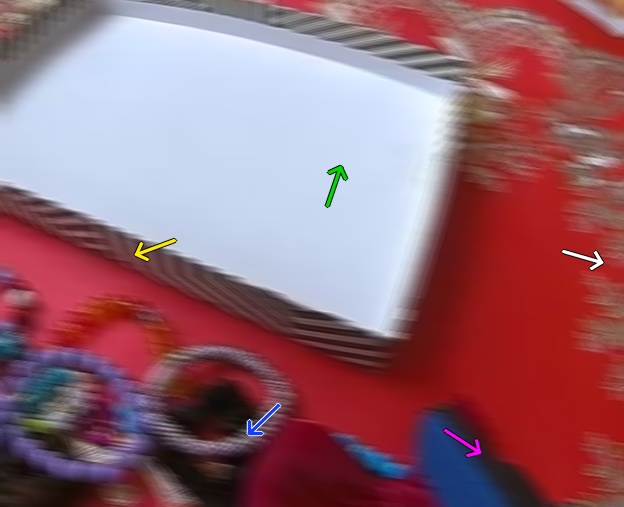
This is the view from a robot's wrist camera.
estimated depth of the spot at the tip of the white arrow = 29 centimetres
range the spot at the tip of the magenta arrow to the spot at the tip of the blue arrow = 12 centimetres
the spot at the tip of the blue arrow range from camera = 19 centimetres
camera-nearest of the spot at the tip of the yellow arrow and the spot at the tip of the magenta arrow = the spot at the tip of the magenta arrow
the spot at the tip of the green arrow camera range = 30 centimetres
